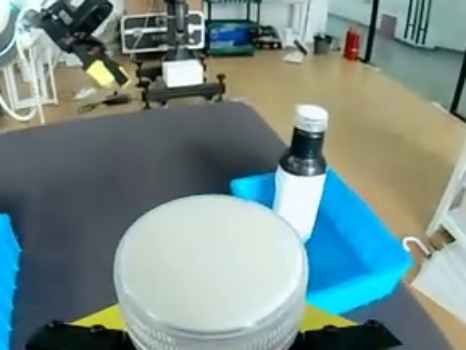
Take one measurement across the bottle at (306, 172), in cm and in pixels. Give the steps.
True size ≈ 6.1 cm
Opposite edges: (277, 166), (324, 176)
Apparent size = sqrt((324 - 277)^2 + (176 - 166)^2) = 48 px
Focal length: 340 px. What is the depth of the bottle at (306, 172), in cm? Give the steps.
Depth = focal length * true size / apparent size = 340 * 6.1 / 48 = 43.2 cm
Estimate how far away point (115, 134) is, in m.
0.740
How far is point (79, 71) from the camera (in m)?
3.434
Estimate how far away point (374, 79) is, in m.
3.623
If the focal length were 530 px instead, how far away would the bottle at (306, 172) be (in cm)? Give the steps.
Depth = focal length * true size / apparent size = 530 * 6.1 / 48 = 67.4 cm
